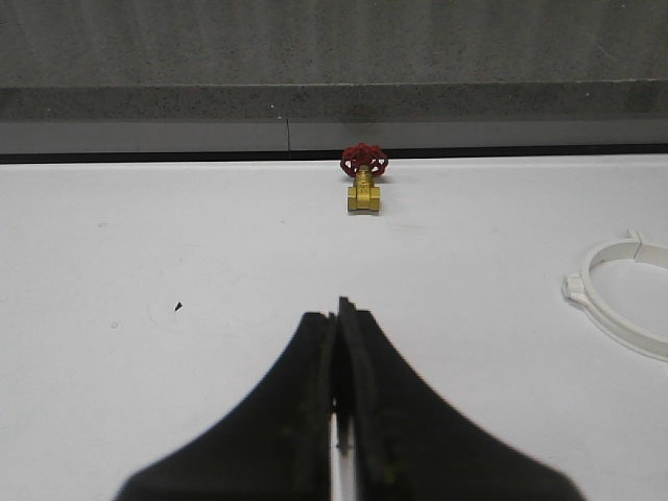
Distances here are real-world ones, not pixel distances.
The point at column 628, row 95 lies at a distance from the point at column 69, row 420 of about six hundred twelve millimetres.
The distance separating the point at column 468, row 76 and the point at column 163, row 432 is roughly four hundred fifty millimetres.
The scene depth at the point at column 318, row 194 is five hundred sixty-nine millimetres.
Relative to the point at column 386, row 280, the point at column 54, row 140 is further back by one hundred forty-nine millimetres.
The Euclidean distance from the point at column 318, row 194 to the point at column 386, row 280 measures one hundred forty-eight millimetres.
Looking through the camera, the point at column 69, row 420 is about three hundred sixty-seven millimetres away.
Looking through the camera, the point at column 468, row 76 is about five hundred fifty-eight millimetres away.
